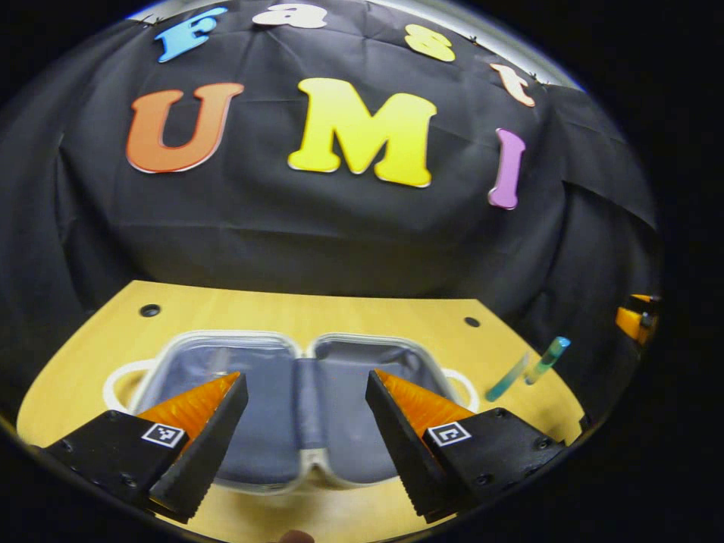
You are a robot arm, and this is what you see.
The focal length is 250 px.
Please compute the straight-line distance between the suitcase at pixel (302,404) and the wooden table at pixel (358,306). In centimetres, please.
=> Looks like 36.4cm.
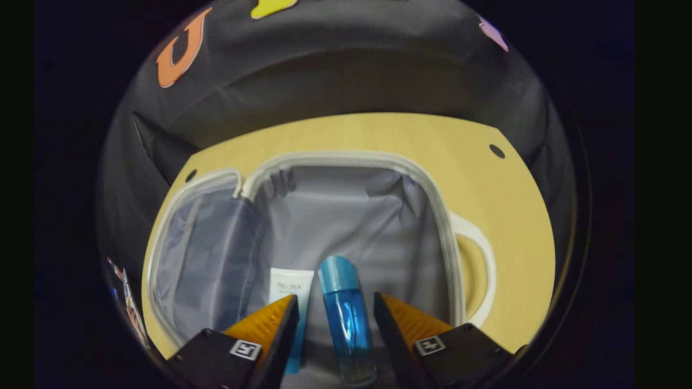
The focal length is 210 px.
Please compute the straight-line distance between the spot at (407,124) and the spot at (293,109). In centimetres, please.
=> Looks like 32.5cm.
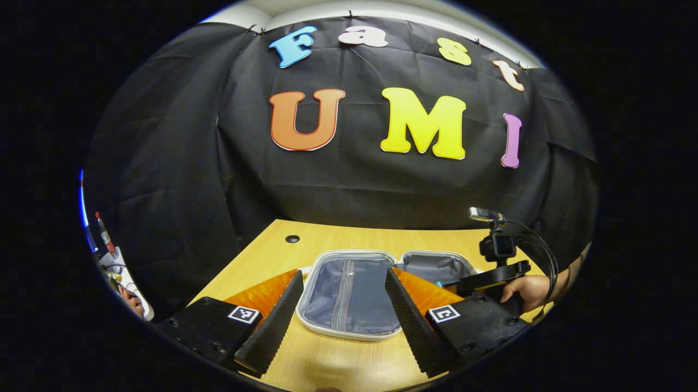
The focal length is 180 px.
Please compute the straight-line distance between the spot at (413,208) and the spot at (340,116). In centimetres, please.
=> Looks like 47.0cm.
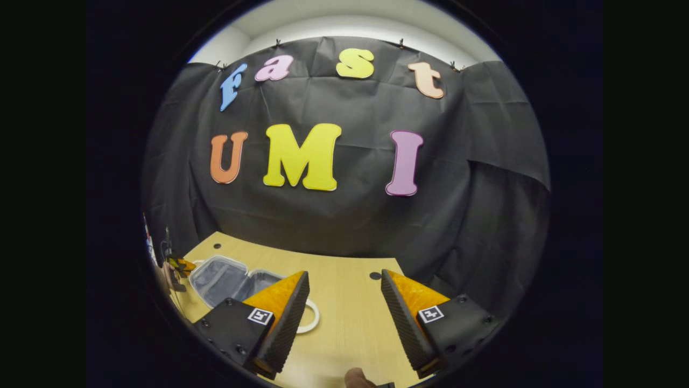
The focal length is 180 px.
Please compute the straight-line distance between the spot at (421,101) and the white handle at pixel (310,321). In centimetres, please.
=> Looks like 113.1cm.
